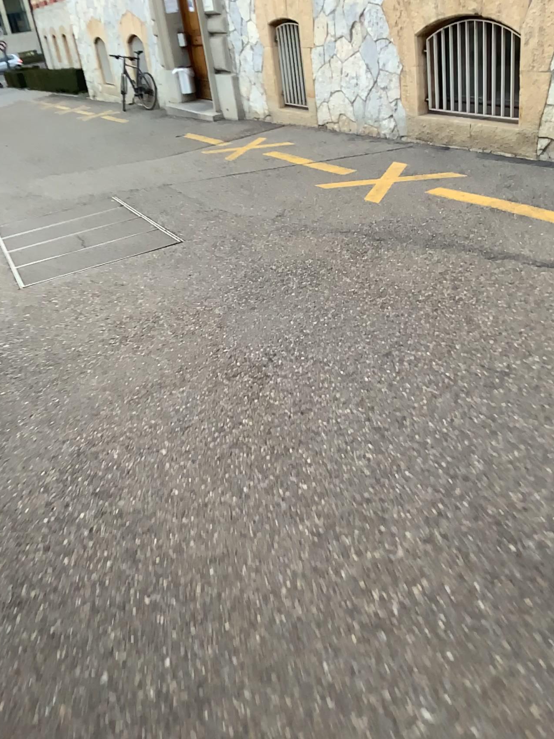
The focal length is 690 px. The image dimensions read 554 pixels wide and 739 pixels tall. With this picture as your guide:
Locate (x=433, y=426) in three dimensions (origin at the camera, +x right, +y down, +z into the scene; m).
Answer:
(0.55, 0.20, 2.41)

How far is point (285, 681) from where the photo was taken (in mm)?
1590

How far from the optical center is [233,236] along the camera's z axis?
498 cm

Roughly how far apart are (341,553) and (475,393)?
0.94 meters

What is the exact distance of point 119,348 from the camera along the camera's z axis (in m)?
3.57

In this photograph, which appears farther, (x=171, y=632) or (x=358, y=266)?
(x=358, y=266)

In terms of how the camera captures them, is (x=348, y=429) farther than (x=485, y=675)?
Yes

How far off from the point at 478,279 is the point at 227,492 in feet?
6.29

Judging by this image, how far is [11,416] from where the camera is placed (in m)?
3.10

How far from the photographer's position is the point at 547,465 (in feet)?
6.90

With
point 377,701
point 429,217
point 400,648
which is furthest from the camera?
point 429,217

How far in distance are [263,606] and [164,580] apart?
323 mm

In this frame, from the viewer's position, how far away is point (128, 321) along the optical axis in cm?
388

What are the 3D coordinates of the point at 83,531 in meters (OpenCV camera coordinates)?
(-0.63, 0.52, 2.24)

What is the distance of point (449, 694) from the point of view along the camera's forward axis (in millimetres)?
1478

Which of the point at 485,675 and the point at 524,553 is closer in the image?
the point at 485,675

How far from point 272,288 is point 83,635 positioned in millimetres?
2448

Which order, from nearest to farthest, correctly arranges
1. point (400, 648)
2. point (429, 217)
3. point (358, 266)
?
point (400, 648) → point (358, 266) → point (429, 217)

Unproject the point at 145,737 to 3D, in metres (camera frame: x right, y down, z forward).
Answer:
(-0.29, 0.81, 1.53)

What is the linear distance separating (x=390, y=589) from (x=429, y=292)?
202cm

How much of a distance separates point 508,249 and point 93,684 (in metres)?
3.06

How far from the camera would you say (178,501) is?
2.29m

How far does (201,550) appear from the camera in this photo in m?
2.05
